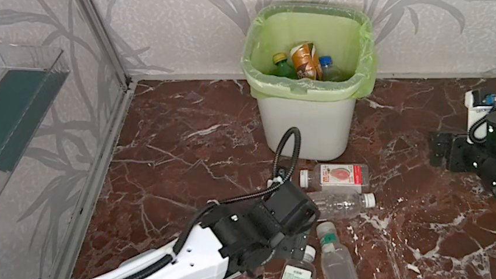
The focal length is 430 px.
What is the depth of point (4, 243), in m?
0.804
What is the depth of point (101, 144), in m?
1.152
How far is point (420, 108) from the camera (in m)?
1.176
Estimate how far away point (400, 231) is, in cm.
94.2
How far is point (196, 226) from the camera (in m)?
0.537
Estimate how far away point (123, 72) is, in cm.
125.3
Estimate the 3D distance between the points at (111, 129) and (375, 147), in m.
0.724
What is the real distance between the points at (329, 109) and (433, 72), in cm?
50.4
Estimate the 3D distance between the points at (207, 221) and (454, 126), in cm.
79.0
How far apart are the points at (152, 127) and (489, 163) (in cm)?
84.0
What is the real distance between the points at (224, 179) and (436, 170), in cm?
51.4
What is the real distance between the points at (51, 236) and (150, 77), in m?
0.511
